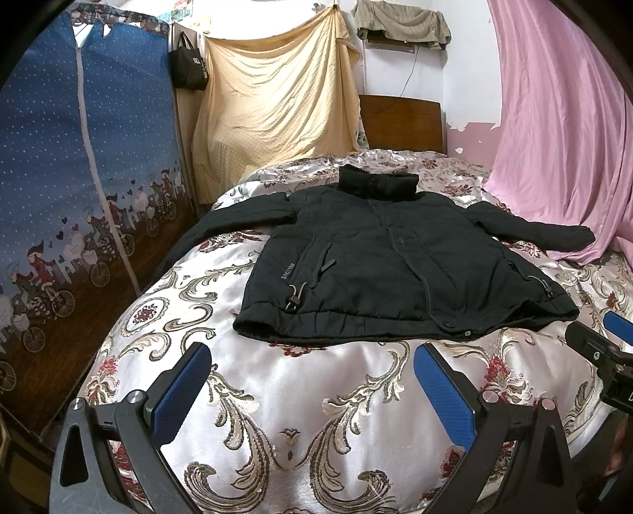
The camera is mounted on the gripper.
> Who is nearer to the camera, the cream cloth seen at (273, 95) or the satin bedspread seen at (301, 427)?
satin bedspread
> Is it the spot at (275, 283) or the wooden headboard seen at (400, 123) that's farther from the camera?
wooden headboard seen at (400, 123)
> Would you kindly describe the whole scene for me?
A bedroom is seen from above the foot of a bed, where a black jacket lies spread out with its sleeves extended. Yellow and pink cloths hang around the bed, and a blue wardrobe cover printed with cyclists stands on the left. Dark gripper jaws with blue pads reach in from the bottom and right edges.
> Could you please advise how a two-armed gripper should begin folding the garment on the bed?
Fold both sleeves inward over the body.
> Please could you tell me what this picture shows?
It shows a black zip-up jacket laid flat on a bed with a shiny patterned cover, with blue-padded grippers in the foreground.
